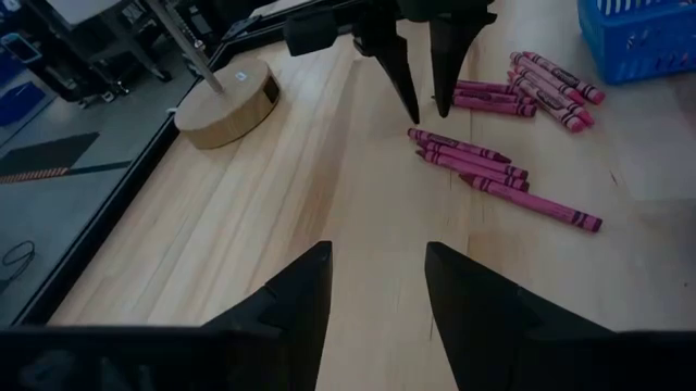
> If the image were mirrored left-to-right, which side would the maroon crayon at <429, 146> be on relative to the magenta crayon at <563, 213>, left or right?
right
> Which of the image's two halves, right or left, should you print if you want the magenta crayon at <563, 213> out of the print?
left
